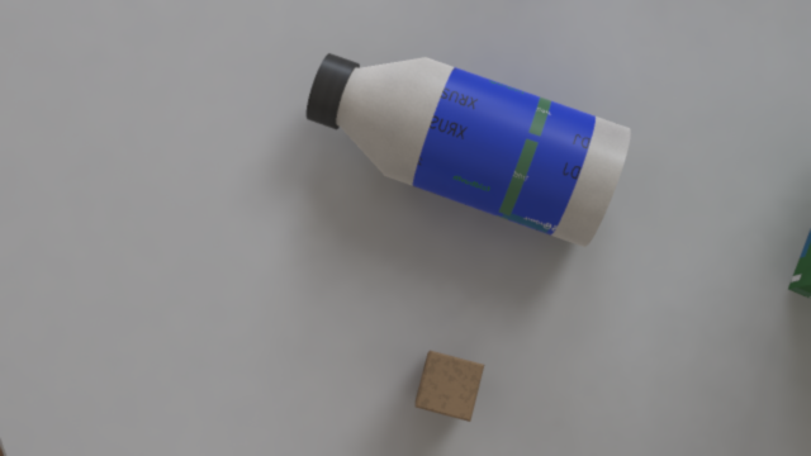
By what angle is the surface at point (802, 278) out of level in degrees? 90
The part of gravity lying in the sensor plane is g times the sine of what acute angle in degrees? 9
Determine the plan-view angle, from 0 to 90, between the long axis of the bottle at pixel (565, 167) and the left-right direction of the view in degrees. 20
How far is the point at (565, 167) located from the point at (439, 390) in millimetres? 100
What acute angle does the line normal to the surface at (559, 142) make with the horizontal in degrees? 81
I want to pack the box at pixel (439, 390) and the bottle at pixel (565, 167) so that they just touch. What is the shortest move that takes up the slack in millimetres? 61
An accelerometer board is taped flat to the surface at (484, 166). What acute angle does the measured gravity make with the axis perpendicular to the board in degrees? 32
